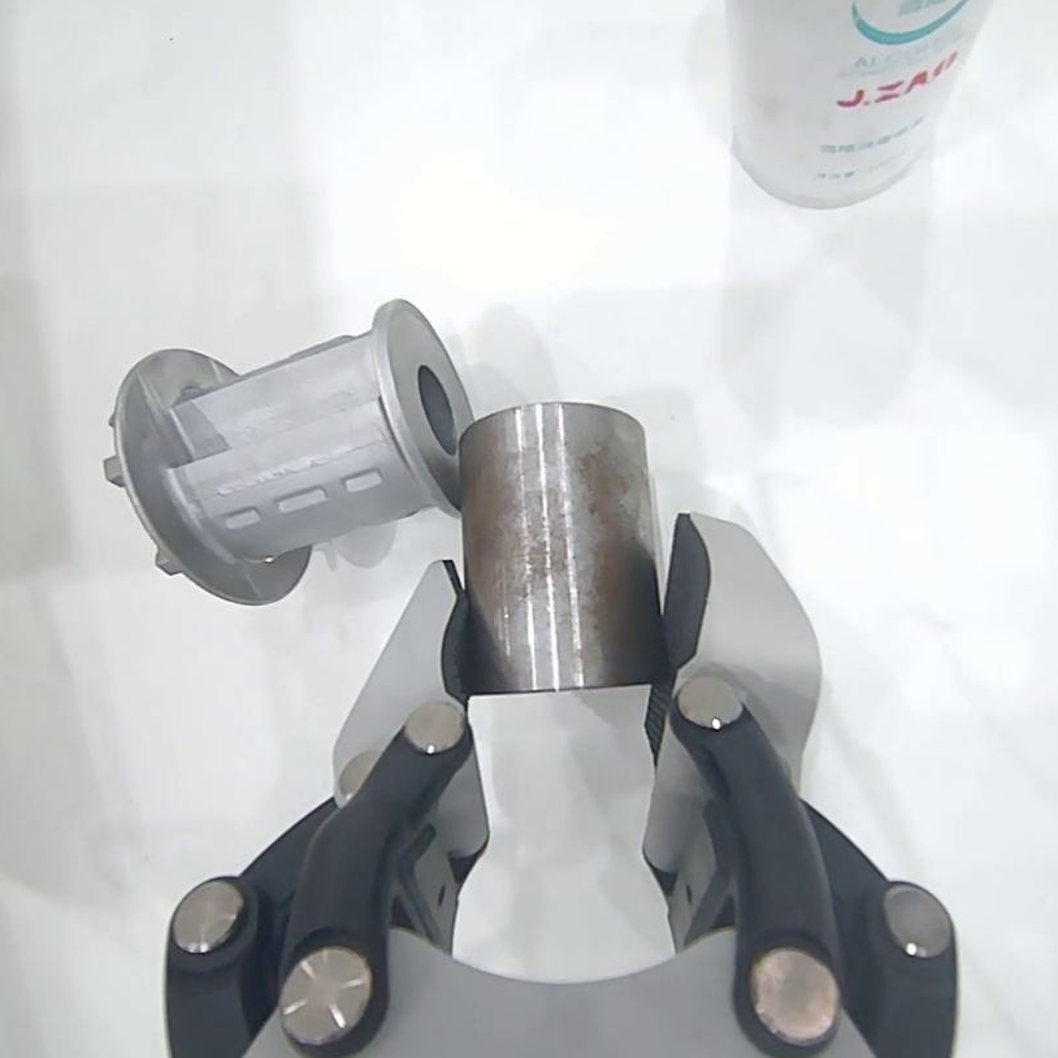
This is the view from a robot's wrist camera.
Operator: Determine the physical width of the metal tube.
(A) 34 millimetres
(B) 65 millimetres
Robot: A
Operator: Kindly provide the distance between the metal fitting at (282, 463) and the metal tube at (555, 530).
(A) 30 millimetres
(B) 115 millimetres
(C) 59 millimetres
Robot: C
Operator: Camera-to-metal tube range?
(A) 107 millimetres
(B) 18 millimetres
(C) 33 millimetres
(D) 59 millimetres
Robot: A
